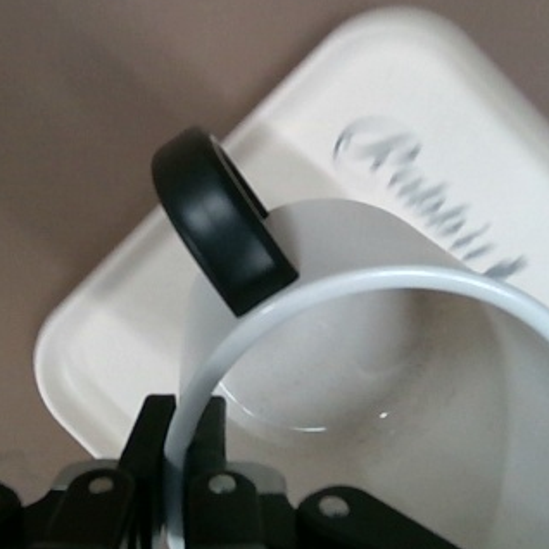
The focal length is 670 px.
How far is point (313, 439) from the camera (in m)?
0.21
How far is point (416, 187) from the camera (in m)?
0.26
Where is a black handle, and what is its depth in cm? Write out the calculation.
Pixel: (211, 206)
Edge pixels: (169, 142), (269, 295)
Apparent span = sqrt((269 - 169)**2 + (295 - 142)**2) = 183 px
Actual span ~ 3.6 cm
Distance from the camera = focal length * actual span / apparent span = 670 * 3.6 / 183 = 13.2 cm
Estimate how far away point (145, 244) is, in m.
0.27
